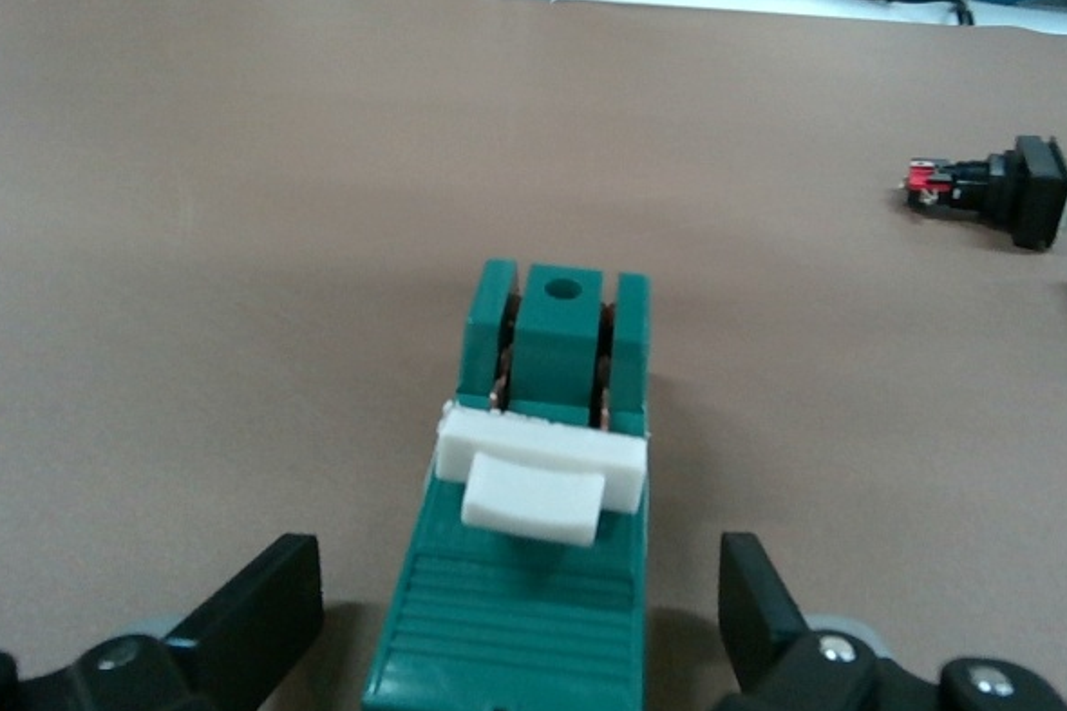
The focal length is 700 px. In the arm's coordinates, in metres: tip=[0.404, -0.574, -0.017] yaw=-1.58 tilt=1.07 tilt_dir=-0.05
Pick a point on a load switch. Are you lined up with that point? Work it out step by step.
Load switch: at (527, 572)
Spot straight below the gripper: (516, 573)
Error right in the picture ~ 0.002 m
Error up in the picture ~ -0.026 m
Picture right, in the arm's axes = (cos(yaw), sin(yaw)) = (cos(-1.58), sin(-1.58)) = (-0.009, -1.000)
Picture up, in the arm's axes = (-sin(yaw), cos(yaw)) = (1.000, -0.009)
Move = error right * picture right + error up * picture up = 0.002 * (-0.009, -1.000) + (-0.026) * (1.000, -0.009) = (-0.026, -0.002) m
Target = tip + move = (0.404, -0.574) + (-0.026, -0.002) = (0.378, -0.576) m
Length of the move = sqrt((-0.026)**2 + (-0.002)**2) = 0.026 m
Lined up (within 0.02 m)? 0.026 >= 0.02, so no
